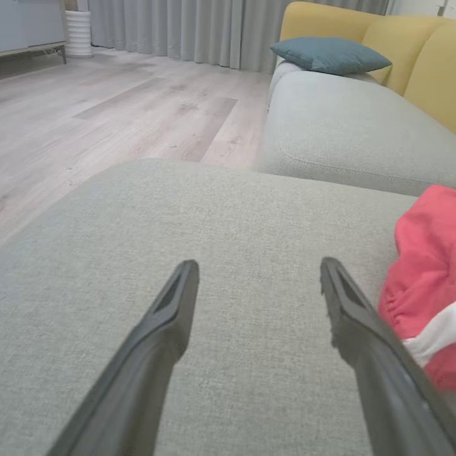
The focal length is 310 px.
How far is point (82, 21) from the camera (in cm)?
262.9
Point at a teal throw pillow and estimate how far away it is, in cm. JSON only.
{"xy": [329, 56], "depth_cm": 148.4}
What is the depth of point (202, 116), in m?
1.823
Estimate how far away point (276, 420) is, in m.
0.179
